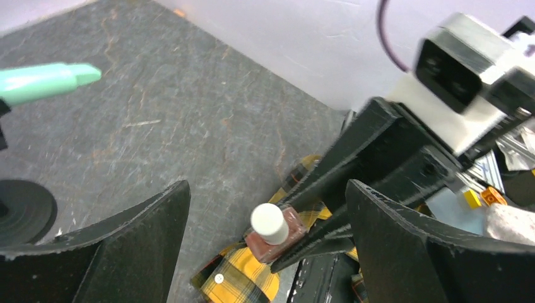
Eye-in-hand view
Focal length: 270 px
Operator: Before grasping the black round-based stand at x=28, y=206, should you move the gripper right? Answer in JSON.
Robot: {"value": false}
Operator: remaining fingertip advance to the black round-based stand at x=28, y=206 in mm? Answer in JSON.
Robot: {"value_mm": 99}
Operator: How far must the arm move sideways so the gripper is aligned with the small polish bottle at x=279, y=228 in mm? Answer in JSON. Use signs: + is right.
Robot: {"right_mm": 6}
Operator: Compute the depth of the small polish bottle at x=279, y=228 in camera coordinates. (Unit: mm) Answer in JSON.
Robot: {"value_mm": 133}
